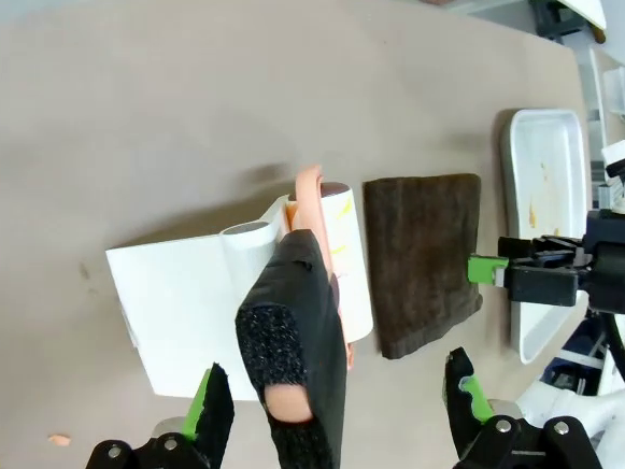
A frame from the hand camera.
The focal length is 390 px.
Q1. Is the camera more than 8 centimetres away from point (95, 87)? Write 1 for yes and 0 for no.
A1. 1

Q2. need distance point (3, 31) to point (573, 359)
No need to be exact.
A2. 238 centimetres

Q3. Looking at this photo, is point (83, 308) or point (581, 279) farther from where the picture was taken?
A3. point (581, 279)

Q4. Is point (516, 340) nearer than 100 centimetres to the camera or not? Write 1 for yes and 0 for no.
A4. 1

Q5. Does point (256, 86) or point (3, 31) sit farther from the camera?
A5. point (256, 86)

